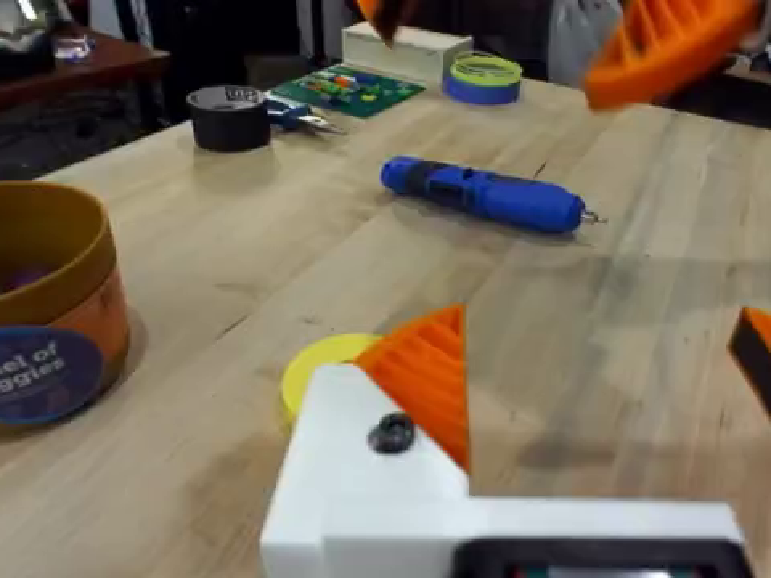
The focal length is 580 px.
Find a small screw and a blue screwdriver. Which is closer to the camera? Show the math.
Small screw: at (392, 435), depth ≈ 12.7 cm
Blue screwdriver: at (535, 206), depth ≈ 54.3 cm
Depths: 12.7 < 54.3
Answer: small screw
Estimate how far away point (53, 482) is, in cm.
31.1
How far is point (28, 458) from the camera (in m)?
0.321
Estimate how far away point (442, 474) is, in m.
0.120
